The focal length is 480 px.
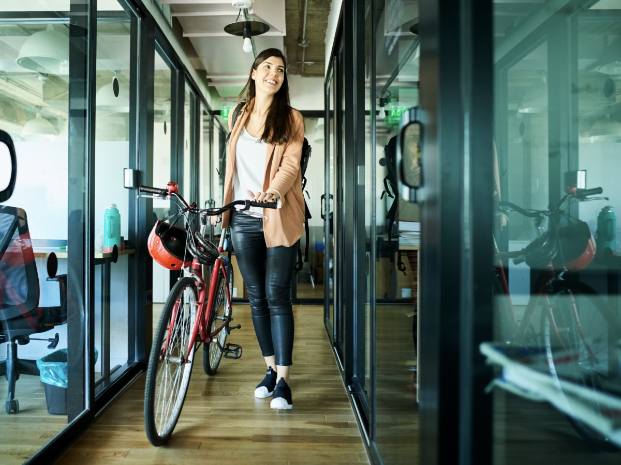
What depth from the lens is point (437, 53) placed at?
2.44 ft

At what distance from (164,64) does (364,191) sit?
2.11 meters

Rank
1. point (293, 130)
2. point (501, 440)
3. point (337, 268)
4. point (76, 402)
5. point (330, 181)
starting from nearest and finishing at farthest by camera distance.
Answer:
point (501, 440) → point (76, 402) → point (293, 130) → point (337, 268) → point (330, 181)

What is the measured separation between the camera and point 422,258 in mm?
844

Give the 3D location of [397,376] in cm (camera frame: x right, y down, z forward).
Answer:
(26, 43, 141)

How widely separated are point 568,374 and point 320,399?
1649mm

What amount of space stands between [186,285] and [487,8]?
4.53ft

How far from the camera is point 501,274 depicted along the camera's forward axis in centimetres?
72

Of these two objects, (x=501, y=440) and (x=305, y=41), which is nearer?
(x=501, y=440)

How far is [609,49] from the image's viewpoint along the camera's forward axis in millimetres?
644

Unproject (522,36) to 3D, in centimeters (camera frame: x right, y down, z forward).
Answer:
(31, -29, 70)

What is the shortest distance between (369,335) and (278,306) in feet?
1.44

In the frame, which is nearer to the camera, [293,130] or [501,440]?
[501,440]

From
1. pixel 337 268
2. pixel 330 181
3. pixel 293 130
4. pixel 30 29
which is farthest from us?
pixel 330 181

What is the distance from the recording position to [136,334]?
2645mm

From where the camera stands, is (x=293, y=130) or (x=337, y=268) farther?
(x=337, y=268)

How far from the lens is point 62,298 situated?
174cm

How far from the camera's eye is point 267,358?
2.28 m

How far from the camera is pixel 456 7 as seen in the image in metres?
0.75

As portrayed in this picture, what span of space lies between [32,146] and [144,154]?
3.81 feet

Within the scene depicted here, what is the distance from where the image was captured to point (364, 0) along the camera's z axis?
212 centimetres

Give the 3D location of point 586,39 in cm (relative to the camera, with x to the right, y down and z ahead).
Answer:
(37, -26, 65)

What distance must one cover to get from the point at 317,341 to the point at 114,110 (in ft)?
6.62
